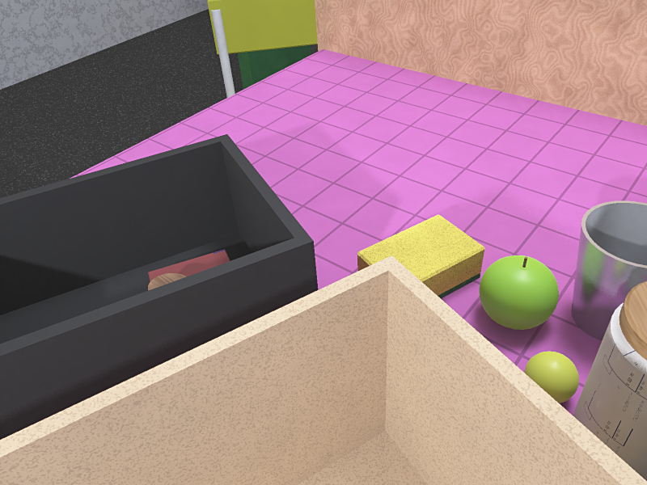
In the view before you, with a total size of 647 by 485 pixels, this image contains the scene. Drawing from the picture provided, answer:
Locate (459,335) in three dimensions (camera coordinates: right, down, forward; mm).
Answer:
(68, 46, 275)

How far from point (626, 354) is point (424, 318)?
0.438 ft

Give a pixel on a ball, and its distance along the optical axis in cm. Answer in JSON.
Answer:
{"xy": [554, 374], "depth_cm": 41.2}

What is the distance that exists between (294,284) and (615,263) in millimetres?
245

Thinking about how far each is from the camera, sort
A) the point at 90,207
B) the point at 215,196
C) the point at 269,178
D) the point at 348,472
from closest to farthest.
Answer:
the point at 348,472, the point at 90,207, the point at 215,196, the point at 269,178

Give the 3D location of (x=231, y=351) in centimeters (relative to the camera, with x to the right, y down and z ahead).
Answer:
(-4.7, 5.6, 28.1)

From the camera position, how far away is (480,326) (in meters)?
0.500

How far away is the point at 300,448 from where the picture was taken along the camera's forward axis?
1.208 ft

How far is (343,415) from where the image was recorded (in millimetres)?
376

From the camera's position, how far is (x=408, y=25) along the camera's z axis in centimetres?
90.9

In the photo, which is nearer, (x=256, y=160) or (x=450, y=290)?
(x=450, y=290)

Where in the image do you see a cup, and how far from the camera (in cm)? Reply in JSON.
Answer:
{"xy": [604, 269], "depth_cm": 42.8}

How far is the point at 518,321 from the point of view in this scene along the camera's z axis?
465 mm

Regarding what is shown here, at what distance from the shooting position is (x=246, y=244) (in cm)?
60.6

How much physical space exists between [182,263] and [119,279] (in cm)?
8.1

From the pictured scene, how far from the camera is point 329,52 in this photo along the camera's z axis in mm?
1038

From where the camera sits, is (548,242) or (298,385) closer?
(298,385)

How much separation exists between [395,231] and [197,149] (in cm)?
23.0

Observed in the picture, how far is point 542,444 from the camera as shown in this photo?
0.816 feet
